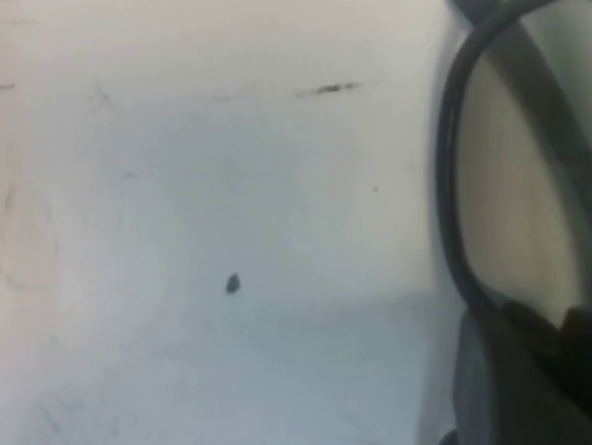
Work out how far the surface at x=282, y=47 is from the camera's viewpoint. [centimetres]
13.1
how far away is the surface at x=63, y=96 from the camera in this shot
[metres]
0.141
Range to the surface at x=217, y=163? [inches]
5.4
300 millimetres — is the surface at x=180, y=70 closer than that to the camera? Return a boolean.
True
